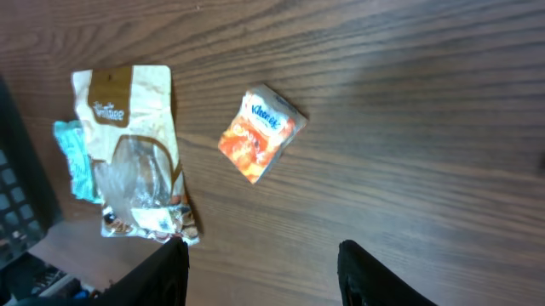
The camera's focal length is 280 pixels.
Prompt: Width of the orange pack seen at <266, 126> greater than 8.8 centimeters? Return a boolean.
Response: false

